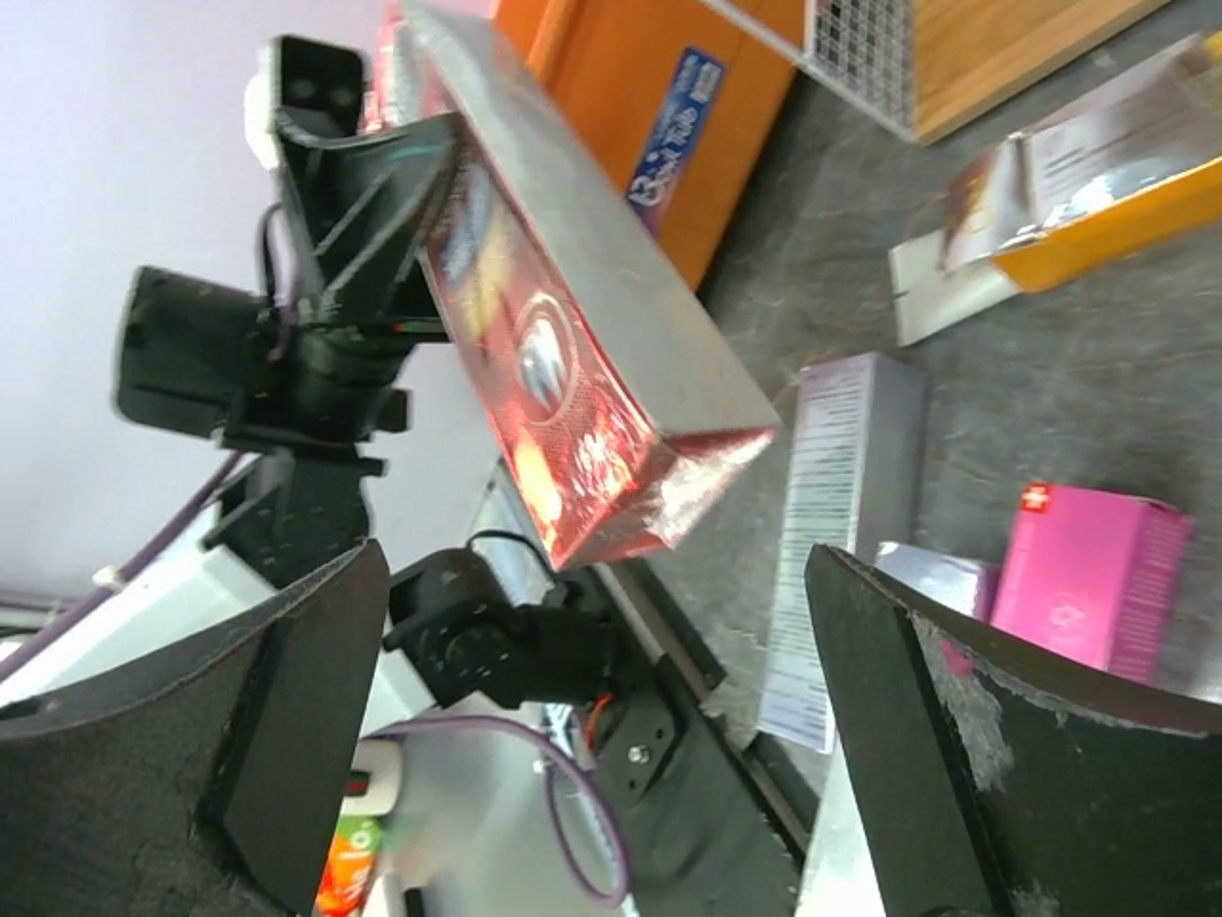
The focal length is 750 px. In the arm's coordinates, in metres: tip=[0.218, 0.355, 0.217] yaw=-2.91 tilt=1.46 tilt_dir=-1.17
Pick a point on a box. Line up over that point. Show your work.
Box: pixel (1093, 562)
Going straight down, the gripper lands at: (1117, 679)
Error right in the image ≈ 0.019 m, after correcting for the viewing angle (in raw pixels, the point is left of the landing spot)
Error up in the image ≈ 0.028 m
Image right, in the arm's axes = (cos(yaw), sin(yaw)) = (cos(-2.91), sin(-2.91)) = (-0.973, -0.230)
Image up, in the arm's axes = (-sin(yaw), cos(yaw)) = (0.230, -0.973)
Move = error right · image right + error up · image up = 0.019 · (-0.973, -0.230) + 0.028 · (0.230, -0.973) = (-0.012, -0.032) m
Target = tip + move = (0.218, 0.355) + (-0.012, -0.032) = (0.206, 0.323) m
Distance to move = √((-0.012)² + (-0.032)²) = 0.034 m
Lined up already (within 0.02 m)? 0.034 ≥ 0.02, so no
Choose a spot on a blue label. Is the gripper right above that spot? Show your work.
Blue label: pixel (673, 142)
Going straight down, the gripper lands at: (1117, 679)
Error right in the image ≈ -0.098 m
Error up in the image ≈ 0.311 m
Image right, in the arm's axes = (cos(yaw), sin(yaw)) = (cos(-2.91), sin(-2.91)) = (-0.973, -0.230)
Image up, in the arm's axes = (-sin(yaw), cos(yaw)) = (0.230, -0.973)
Move = error right · image right + error up · image up = -0.098 · (-0.973, -0.230) + 0.311 · (0.230, -0.973) = (0.167, -0.280) m
Target = tip + move = (0.218, 0.355) + (0.167, -0.280) = (0.385, 0.075) m
Distance to move = √(0.167² + (-0.280)²) = 0.326 m
Lined up (within 0.02 m)? 0.326 ≥ 0.02, so no
